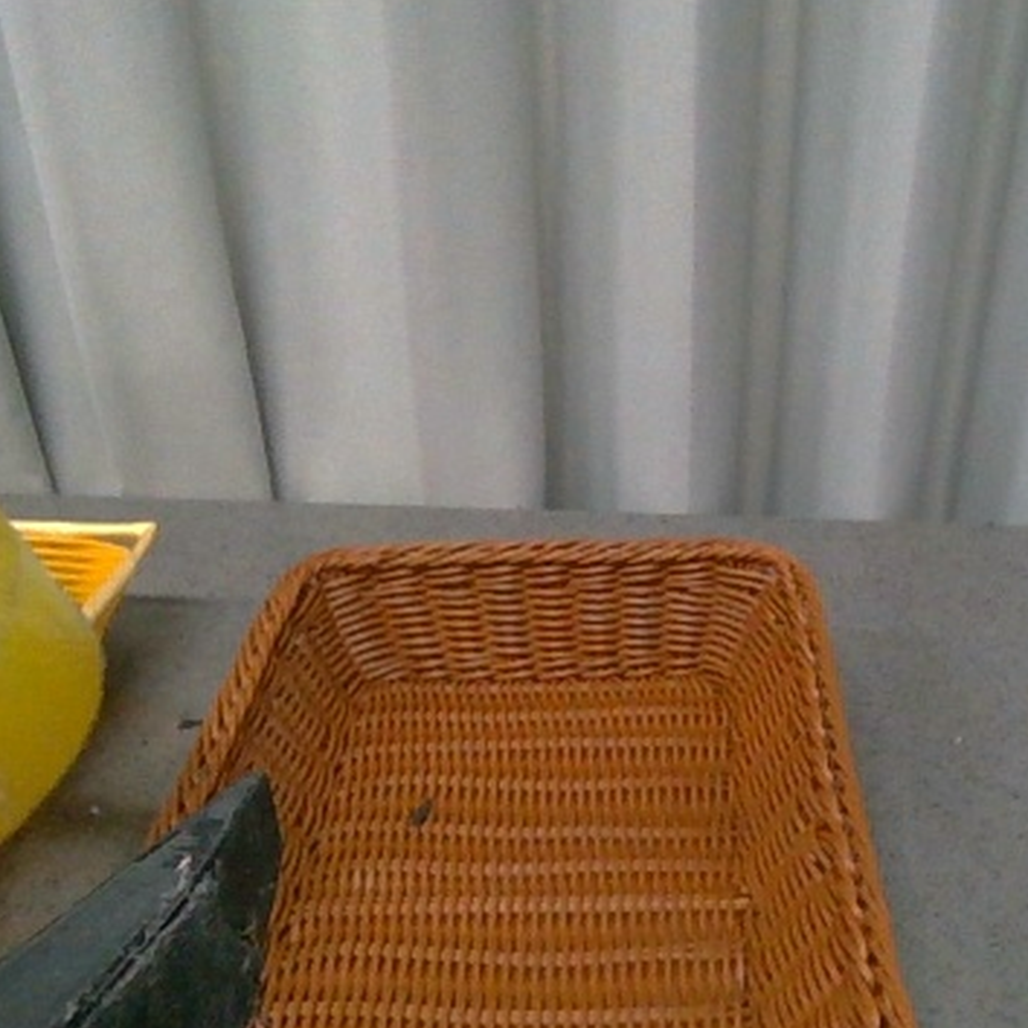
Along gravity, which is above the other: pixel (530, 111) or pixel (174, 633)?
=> pixel (530, 111)
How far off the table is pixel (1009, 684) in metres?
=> 0.000
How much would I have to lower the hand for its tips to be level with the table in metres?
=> 0.275
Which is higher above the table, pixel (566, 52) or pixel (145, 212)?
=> pixel (566, 52)
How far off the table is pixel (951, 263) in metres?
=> 0.155
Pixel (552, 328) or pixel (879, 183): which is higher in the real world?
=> pixel (879, 183)
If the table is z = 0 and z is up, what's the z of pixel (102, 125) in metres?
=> 0.236
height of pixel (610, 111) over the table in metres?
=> 0.239
